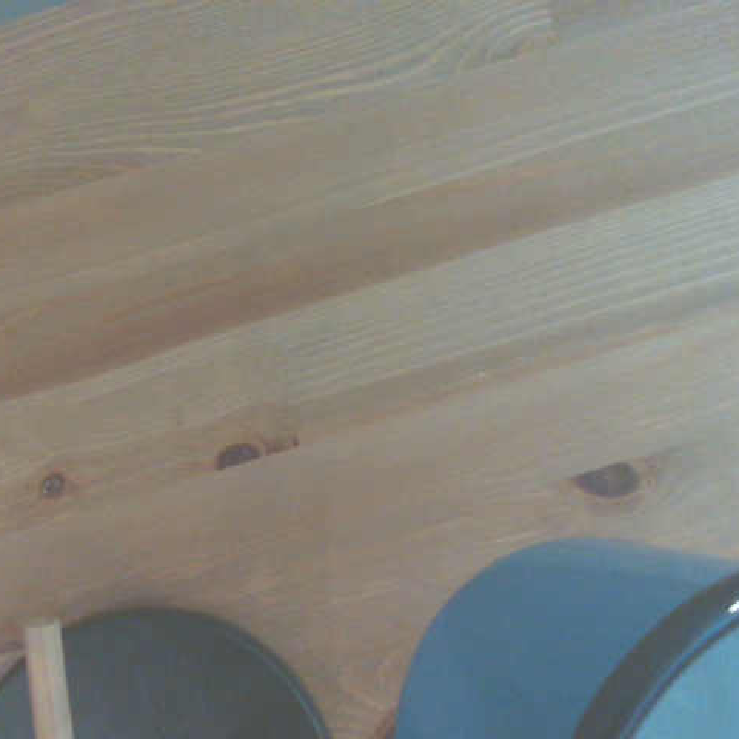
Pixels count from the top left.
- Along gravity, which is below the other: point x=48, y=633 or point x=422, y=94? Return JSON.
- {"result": "point x=422, y=94"}
